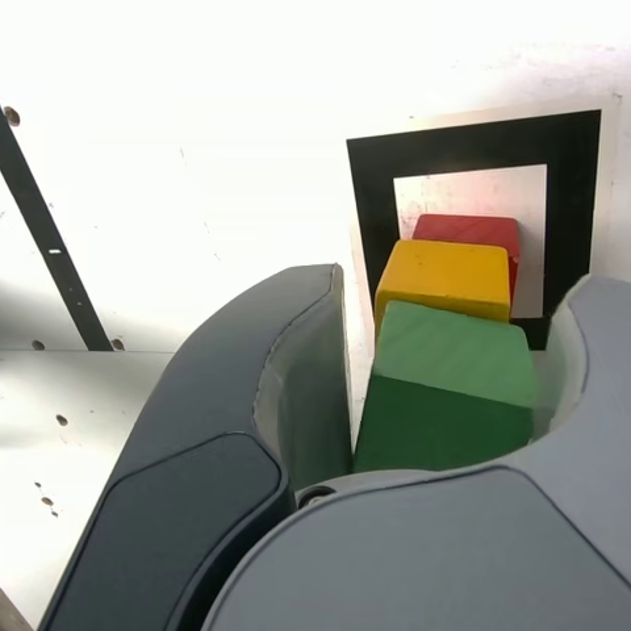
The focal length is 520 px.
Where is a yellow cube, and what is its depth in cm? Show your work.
Position in the image: (450, 276)
Endpoints: (377, 287), (507, 282)
Size in the image = √((507 - 377)² + (287 - 282)²) = 130 px
Real size ≈ 4.0 cm
Depth = focal length · real size / size in the image = 520 · 4.0 / 130 = 16.0 cm
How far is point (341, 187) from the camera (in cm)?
22.8
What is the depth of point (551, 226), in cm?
21.4
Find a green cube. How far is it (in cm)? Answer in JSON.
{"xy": [443, 349], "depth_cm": 13.3}
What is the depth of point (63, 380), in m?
0.349
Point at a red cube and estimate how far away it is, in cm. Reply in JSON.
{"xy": [455, 229], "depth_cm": 21.3}
